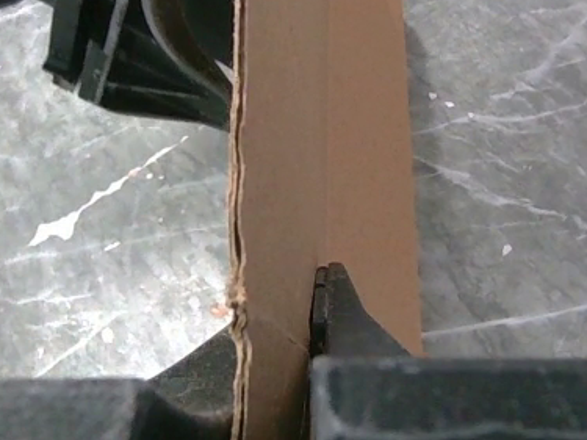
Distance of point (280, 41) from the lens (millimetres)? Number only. 115
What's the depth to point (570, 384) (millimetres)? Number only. 40
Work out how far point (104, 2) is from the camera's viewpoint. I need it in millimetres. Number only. 238
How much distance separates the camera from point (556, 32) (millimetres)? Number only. 309
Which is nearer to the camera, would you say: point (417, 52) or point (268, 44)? point (268, 44)
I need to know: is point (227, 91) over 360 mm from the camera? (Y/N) N
